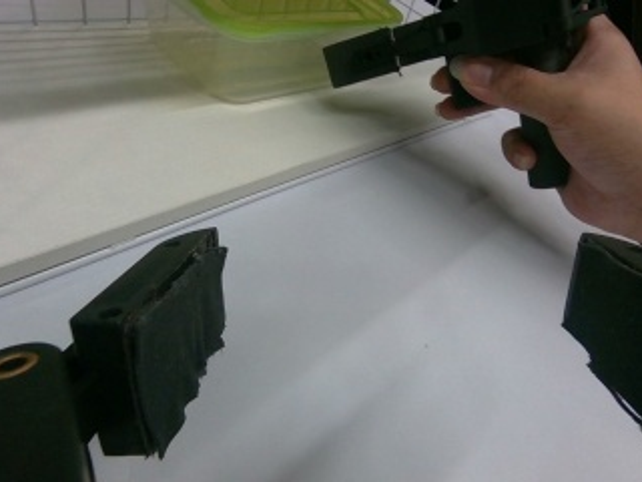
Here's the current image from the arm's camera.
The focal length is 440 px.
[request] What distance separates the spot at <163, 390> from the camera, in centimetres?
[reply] 7.4 cm, roughly.
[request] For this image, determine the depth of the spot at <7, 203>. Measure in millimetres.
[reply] Approximately 168 mm.
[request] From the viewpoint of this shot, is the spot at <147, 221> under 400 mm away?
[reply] Yep
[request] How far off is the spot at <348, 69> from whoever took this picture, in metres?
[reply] Looks like 0.244 m.
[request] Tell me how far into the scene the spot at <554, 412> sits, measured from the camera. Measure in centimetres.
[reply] I'd estimate 18.4 cm.
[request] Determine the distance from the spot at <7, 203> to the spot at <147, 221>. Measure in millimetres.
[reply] Close to 47 mm.
